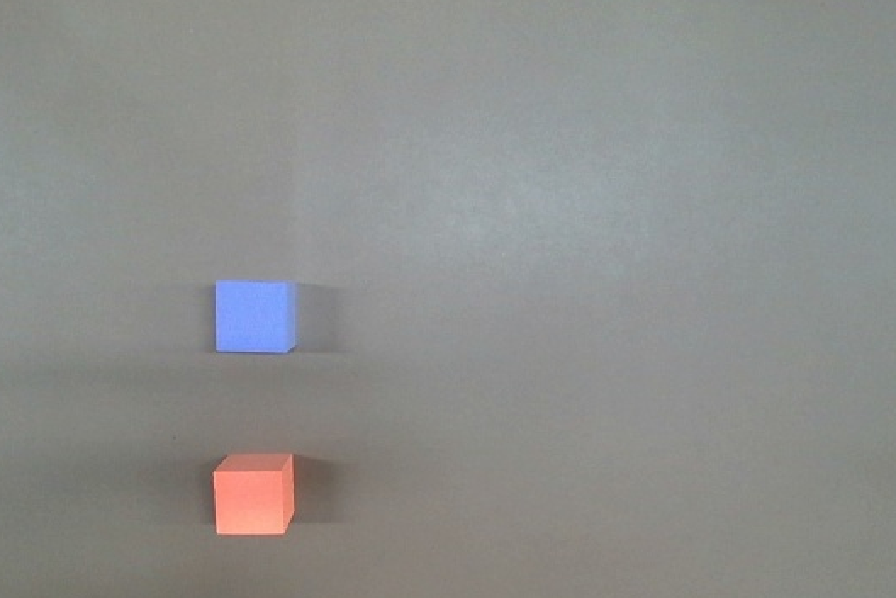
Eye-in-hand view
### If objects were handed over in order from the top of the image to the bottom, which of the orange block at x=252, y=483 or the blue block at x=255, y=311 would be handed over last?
the orange block

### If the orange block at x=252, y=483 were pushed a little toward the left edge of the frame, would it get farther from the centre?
yes

